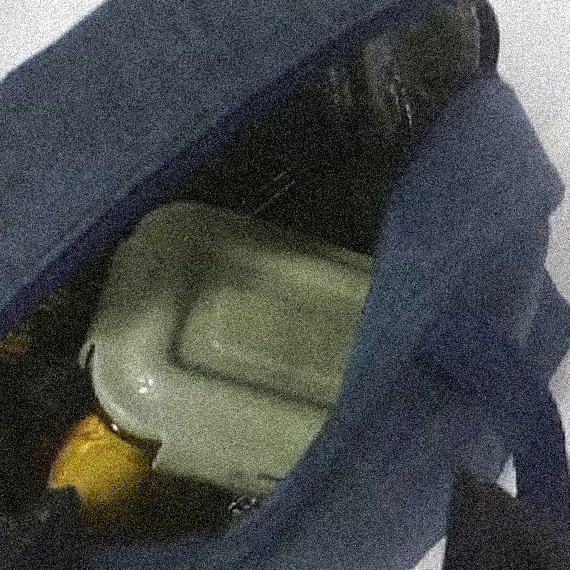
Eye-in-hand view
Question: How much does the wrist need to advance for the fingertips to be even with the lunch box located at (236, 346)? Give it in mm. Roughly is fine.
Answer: That'd be 150 millimetres.

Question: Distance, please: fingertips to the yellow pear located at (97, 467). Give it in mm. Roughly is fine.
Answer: 150 millimetres away.

